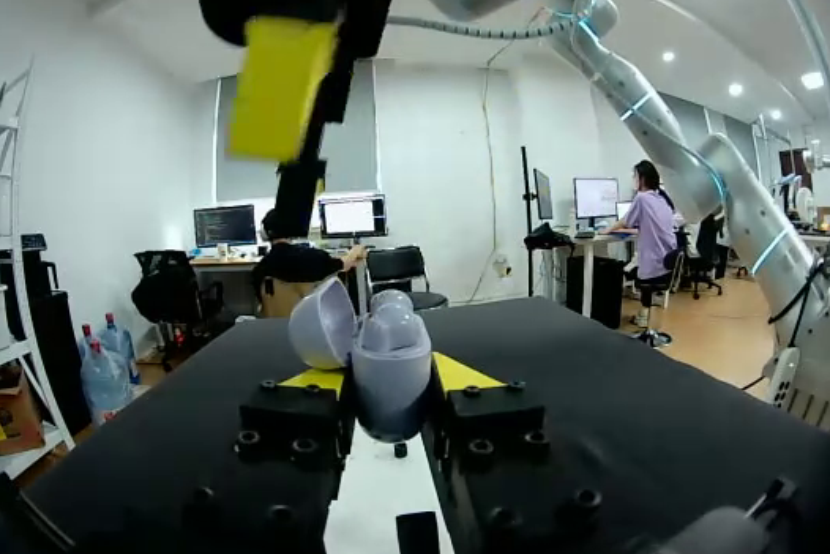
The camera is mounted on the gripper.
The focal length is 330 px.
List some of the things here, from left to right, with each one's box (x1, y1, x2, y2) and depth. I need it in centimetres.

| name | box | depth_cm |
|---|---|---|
| black office chair | [131, 251, 235, 371] | 167.6 |
| white desk | [191, 251, 369, 313] | 220.3 |
| computer monitor | [194, 205, 257, 248] | 253.9 |
| computer monitor | [319, 196, 387, 238] | 274.4 |
| black office chair | [366, 246, 448, 311] | 168.3 |
| computer monitor | [533, 169, 554, 221] | 222.4 |
| computer monitor | [573, 178, 619, 219] | 247.8 |
| white desk | [573, 234, 637, 317] | 214.3 |
| black office chair | [633, 248, 685, 349] | 148.7 |

